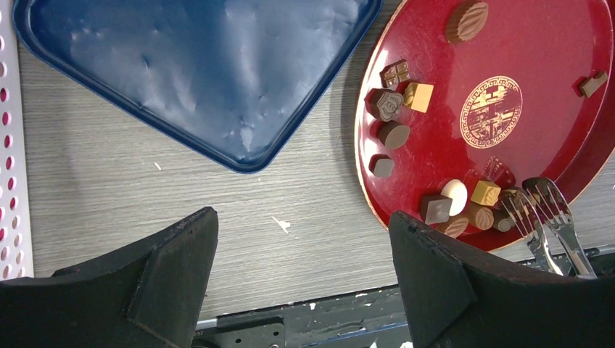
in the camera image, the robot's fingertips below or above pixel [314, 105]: below
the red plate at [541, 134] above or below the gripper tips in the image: above
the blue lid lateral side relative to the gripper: left
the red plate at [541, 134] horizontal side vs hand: right
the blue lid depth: 9 inches
